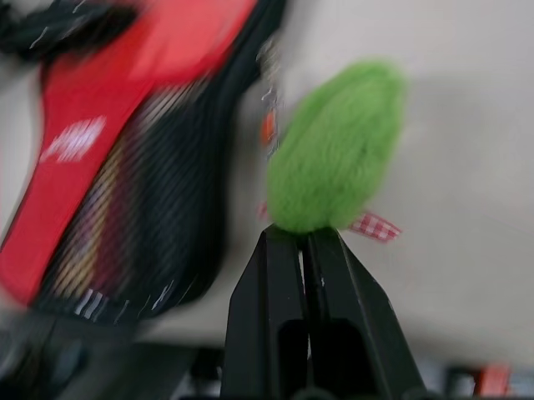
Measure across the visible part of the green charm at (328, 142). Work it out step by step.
Real size: about 2.7 cm
Edges: (290, 122), (384, 171)
Size in pixels = sqrt((384 - 290)^2 + (171 - 122)^2) = 106 px
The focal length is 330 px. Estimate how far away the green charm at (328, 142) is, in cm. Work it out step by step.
Distance = focal length * real size / size in pixels = 330 * 2.7 / 106 = 8.4 cm
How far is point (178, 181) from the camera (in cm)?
14.2
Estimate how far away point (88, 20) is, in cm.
18.0
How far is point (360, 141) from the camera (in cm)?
7.8
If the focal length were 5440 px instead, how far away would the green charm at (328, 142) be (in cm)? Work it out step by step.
Distance = focal length * real size / size in pixels = 5440 * 2.7 / 106 = 138.6 cm
